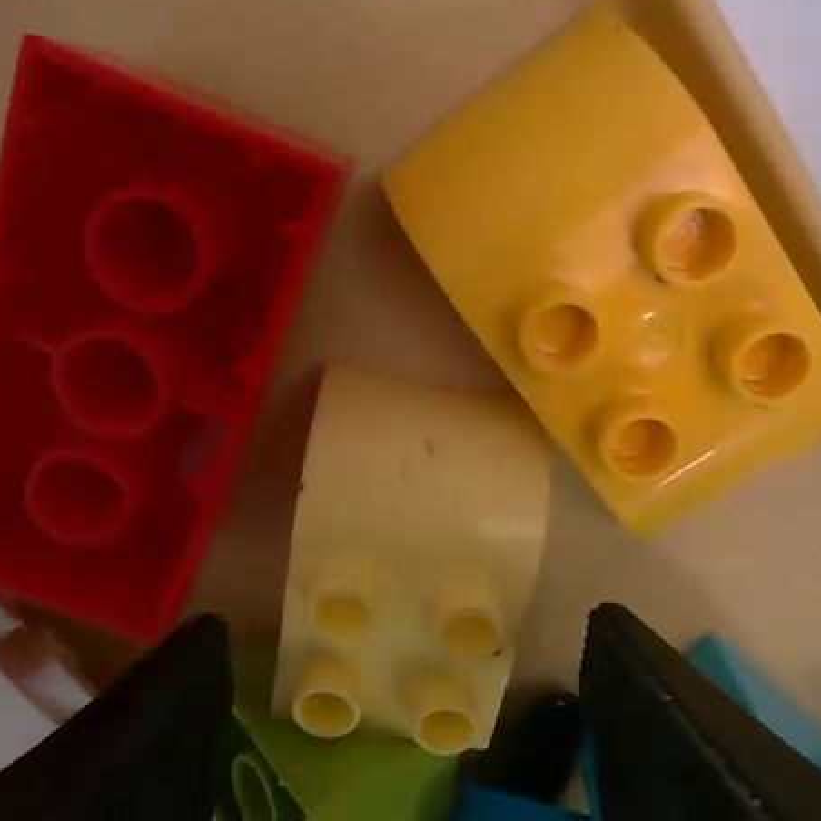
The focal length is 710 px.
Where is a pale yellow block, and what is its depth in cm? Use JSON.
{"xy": [418, 467], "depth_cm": 9.1}
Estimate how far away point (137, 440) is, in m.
0.086
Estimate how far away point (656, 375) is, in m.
0.079
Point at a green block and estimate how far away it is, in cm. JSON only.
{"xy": [356, 776], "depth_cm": 10.0}
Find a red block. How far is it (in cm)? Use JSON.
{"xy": [237, 204], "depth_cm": 7.7}
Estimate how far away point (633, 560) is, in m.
0.114
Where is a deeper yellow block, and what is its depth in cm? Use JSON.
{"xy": [627, 258], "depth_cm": 7.5}
